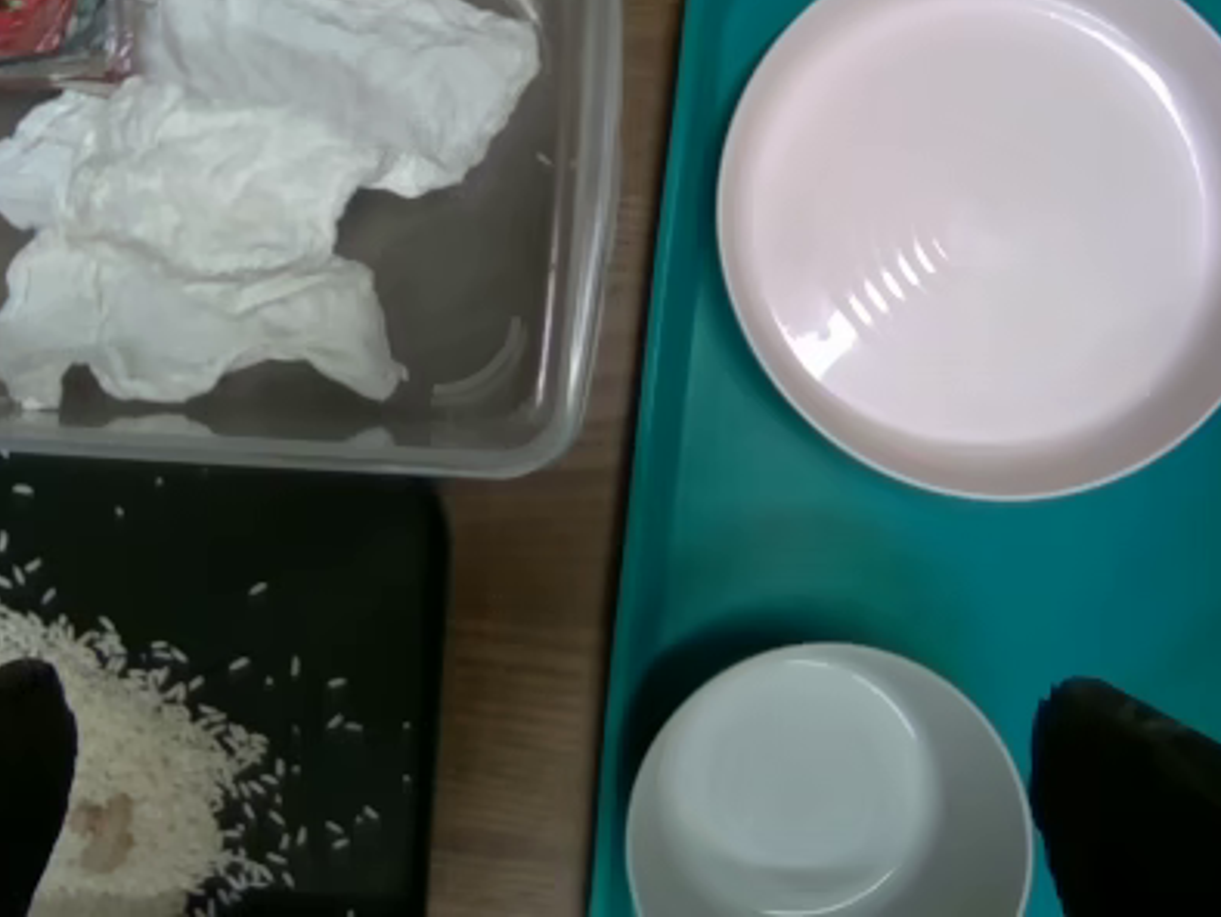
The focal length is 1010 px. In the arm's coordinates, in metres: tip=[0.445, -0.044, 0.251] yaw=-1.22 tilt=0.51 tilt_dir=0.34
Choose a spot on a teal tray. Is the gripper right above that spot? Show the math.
Teal tray: at (1135, 587)
Going straight down, the gripper lands at: (551, 499)
Offset right in the picture ≈ 0.203 m
Offset up in the picture ≈ -0.028 m
Picture right, in the arm's axes = (cos(yaw), sin(yaw)) = (cos(-1.22), sin(-1.22)) = (0.344, -0.939)
Picture up, in the arm's axes = (-sin(yaw), cos(yaw)) = (0.939, 0.344)
Move = offset right * picture right + offset up * picture up = 0.203 * (0.344, -0.939) + (-0.028) * (0.939, 0.344) = (0.044, -0.200) m
New position = tip + move = (0.445, -0.044) + (0.044, -0.200) = (0.489, -0.244) m
Length of the move = sqrt(0.044^2 + (-0.200)^2) = 0.205 m
Lined up (within 0.02 m)? 0.205 >= 0.02, so no
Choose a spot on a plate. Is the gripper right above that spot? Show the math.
Plate: at (1005, 171)
Going straight down, the gripper lands at: (551, 499)
Offset right in the picture ≈ 0.157 m
Offset up in the picture ≈ 0.115 m
Picture right, in the arm's axes = (cos(yaw), sin(yaw)) = (cos(-1.22), sin(-1.22)) = (0.344, -0.939)
Picture up, in the arm's axes = (-sin(yaw), cos(yaw)) = (0.939, 0.344)
Move = offset right * picture right + offset up * picture up = 0.157 * (0.344, -0.939) + 0.115 * (0.939, 0.344) = (0.162, -0.108) m
New position = tip + move = (0.445, -0.044) + (0.162, -0.108) = (0.607, -0.152) m
Length of the move = sqrt(0.162^2 + (-0.108)^2) = 0.195 m
Lined up (within 0.02 m)? 0.195 >= 0.02, so no
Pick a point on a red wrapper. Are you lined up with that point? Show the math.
Red wrapper: at (1, 13)
Going straight down, the gripper lands at: (551, 499)
Offset right in the picture ≈ -0.176 m
Offset up in the picture ≈ 0.155 m
Picture right, in the arm's axes = (cos(yaw), sin(yaw)) = (cos(-1.22), sin(-1.22)) = (0.344, -0.939)
Picture up, in the arm's axes = (-sin(yaw), cos(yaw)) = (0.939, 0.344)
Move = offset right * picture right + offset up * picture up = -0.176 * (0.344, -0.939) + 0.155 * (0.939, 0.344) = (0.085, 0.219) m
New position = tip + move = (0.445, -0.044) + (0.085, 0.219) = (0.530, 0.175) m
Length of the move = sqrt(0.085^2 + 0.219^2) = 0.235 m
Lined up (within 0.02 m)? 0.235 >= 0.02, so no
